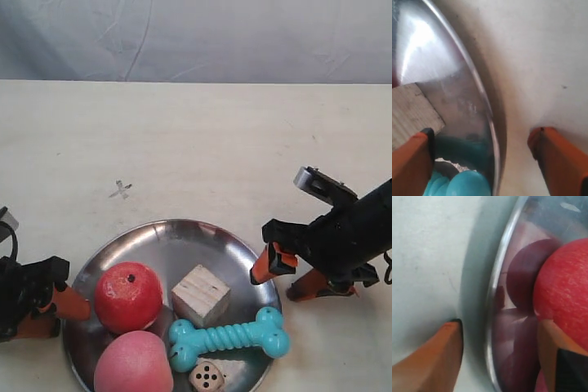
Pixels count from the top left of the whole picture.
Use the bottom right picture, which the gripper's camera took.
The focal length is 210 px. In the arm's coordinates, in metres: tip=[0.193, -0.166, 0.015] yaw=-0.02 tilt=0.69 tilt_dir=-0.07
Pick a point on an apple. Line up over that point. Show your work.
Apple: at (587, 296)
Where the gripper would land: (489, 324)
Gap right in the picture: about 0.039 m
Gap up in the picture: about 0.022 m
Picture right, in the arm's axes = (cos(yaw), sin(yaw)) = (cos(-0.02), sin(-0.02)) = (1.000, -0.020)
Picture up, in the arm's axes = (-sin(yaw), cos(yaw)) = (0.020, 1.000)
Move = gap right * picture right + gap up * picture up = 0.039 * (1.000, -0.020) + 0.022 * (0.020, 1.000) = (0.039, 0.021) m
Goal = tip + move = (0.193, -0.166) + (0.039, 0.021) = (0.232, -0.145) m
Distance to move = sqrt(0.039^2 + 0.021^2) = 0.044 m
Lined up already (within 0.02 m)? 0.044 >= 0.02, so no
